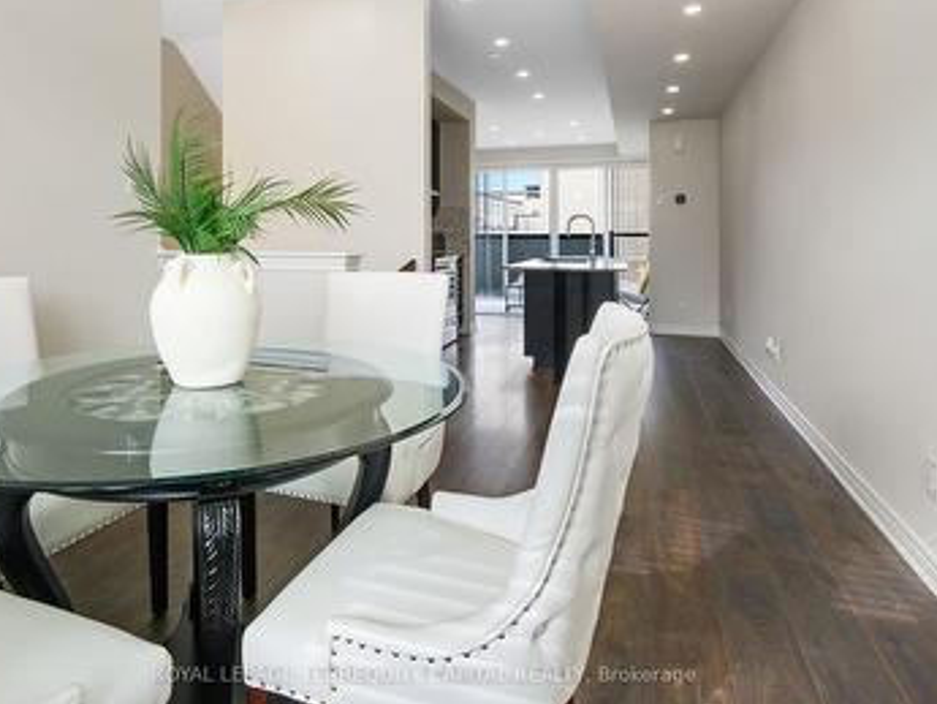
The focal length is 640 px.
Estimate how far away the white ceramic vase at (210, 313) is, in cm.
149.2
